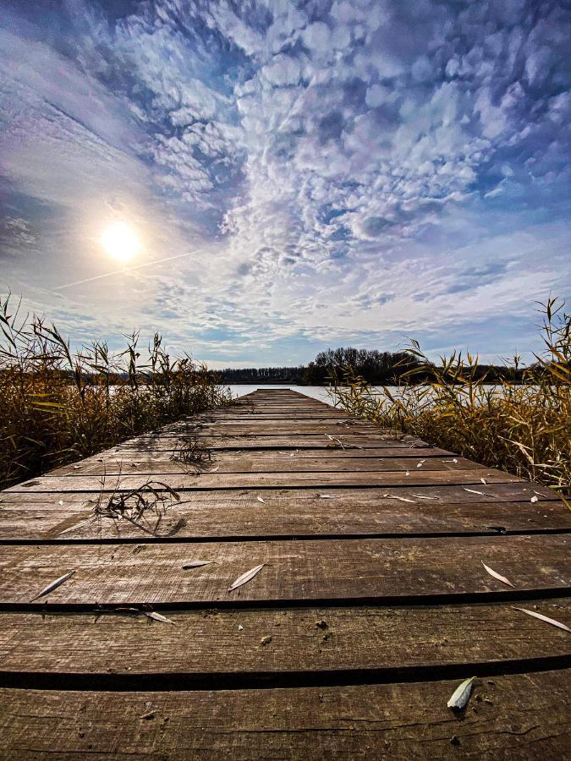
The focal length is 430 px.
1. how far is it the weathered wood plank at (265, 482) to the surface at (556, 649)
In centimetres, please.
75.2 cm
2. Say the depth of the weathered wood plank at (265, 482). In centimetres, please.
121.0 cm
3. Is the surface at (537, 445) more than 380 cm from where the picture was taken? Return a boolean.
false
